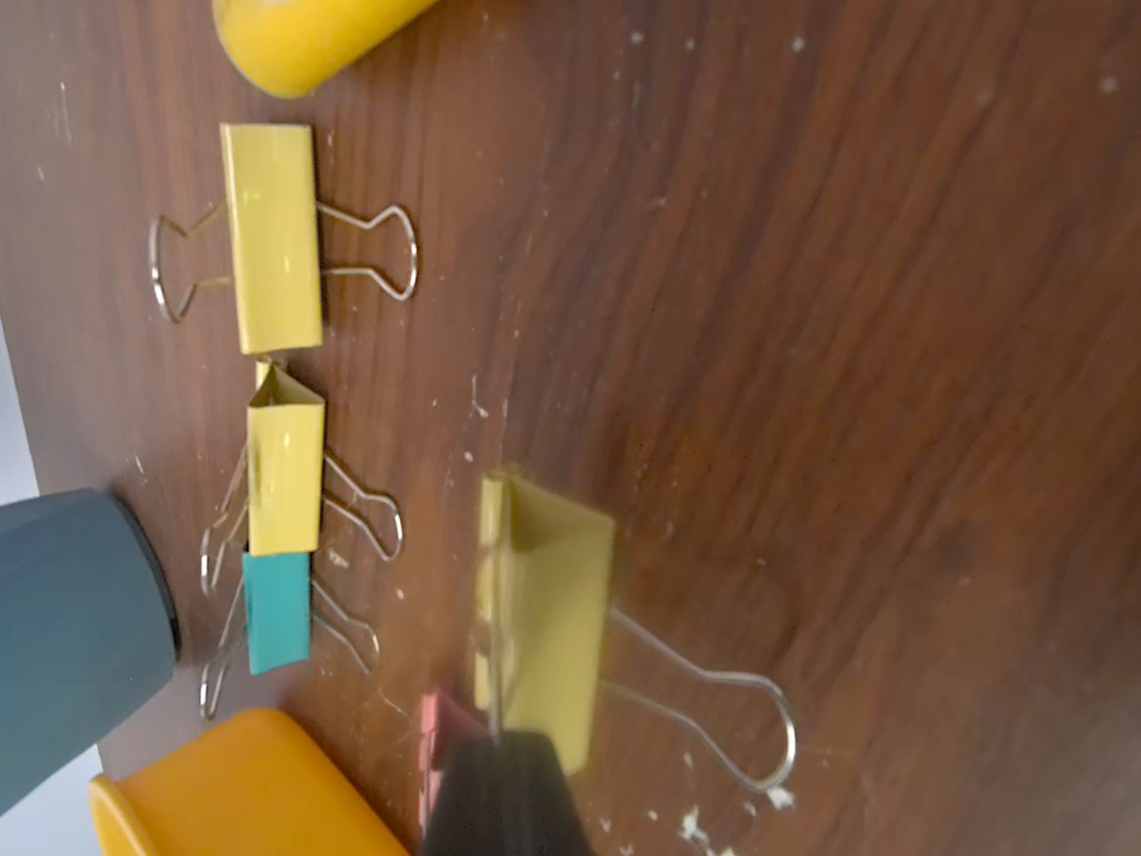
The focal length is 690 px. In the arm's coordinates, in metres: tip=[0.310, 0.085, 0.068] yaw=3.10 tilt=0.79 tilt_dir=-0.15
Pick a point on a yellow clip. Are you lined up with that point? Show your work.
Yellow clip: pixel (265, 153)
Where the gripper would land if lowered vertically: (673, 599)
Error right in the image ≈ -0.105 m
Error up in the image ≈ 0.070 m
Image right, in the arm's axes = (cos(yaw), sin(yaw)) = (cos(3.10), sin(3.10)) = (-0.999, 0.042)
Image up, in the arm's axes = (-sin(yaw), cos(yaw)) = (-0.042, -0.999)
Move = error right × image right + error up × image up = -0.105 × (-0.999, 0.042) + 0.070 × (-0.042, -0.999) = (0.102, -0.074) m
Goal = tip + move = (0.310, 0.085) + (0.102, -0.074) = (0.412, 0.011) m
Length of the move = √(0.102² + (-0.074)²) = 0.126 m
Lined up (within 0.02 m)? 0.126 ≥ 0.02, so no
